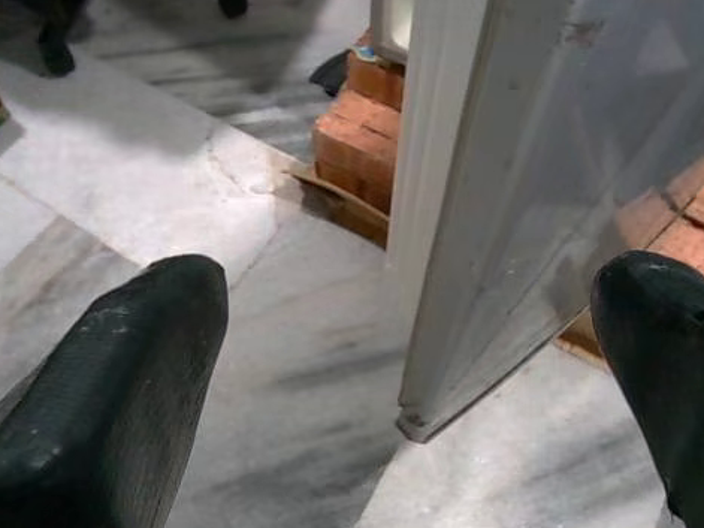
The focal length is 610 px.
Comparing how far point (366, 243) and point (190, 335) are from the camera, the nearer is point (190, 335).
Comparing how far point (485, 255) and point (311, 388) are from the camera, the nearer is point (485, 255).
Comparing how far point (235, 81) and point (594, 389) are from the camera, the nearer is point (594, 389).
The floor at (271, 394) lies at a distance from point (366, 243) of about 0.263 metres.
Relative to the camera, the floor at (271, 394) sits at a depth of 0.802 metres.
